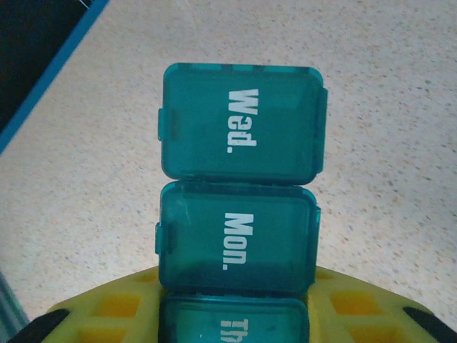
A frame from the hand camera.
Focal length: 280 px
* **nearest pick (the teal pill box, the desk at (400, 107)):** The teal pill box
* **the teal pill box aperture needed:** 2.8 cm
* **true length of the teal pill box:** 4.0 cm
* **3D dist the teal pill box at (239, 215) to the desk:** 26.0 cm
